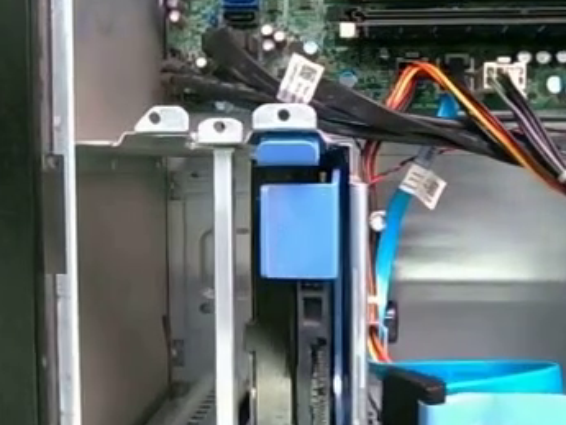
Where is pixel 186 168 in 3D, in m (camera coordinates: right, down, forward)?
(-0.050, -0.023, 0.339)

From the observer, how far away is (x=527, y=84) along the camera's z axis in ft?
0.976

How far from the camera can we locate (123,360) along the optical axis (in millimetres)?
268

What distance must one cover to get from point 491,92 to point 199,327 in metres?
0.186

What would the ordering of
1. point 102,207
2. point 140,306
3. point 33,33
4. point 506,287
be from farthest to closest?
point 506,287 → point 140,306 → point 102,207 → point 33,33

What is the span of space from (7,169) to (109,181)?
0.091m

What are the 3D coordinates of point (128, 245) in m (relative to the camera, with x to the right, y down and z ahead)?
(-0.066, 0.014, 0.283)

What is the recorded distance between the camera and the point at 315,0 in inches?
12.25

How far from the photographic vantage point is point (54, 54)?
174 mm

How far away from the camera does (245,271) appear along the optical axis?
19.5cm

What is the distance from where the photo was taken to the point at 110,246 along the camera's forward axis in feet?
0.857

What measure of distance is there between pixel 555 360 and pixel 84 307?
0.760 ft

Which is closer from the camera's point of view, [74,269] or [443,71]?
[74,269]

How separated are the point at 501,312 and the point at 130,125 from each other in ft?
0.664

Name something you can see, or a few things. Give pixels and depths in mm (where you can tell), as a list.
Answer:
- disk [297,278]: 180 mm
- flat blue data cable [483,397]

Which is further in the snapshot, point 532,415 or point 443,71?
point 443,71

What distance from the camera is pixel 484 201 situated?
32.4 centimetres

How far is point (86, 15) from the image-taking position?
228mm
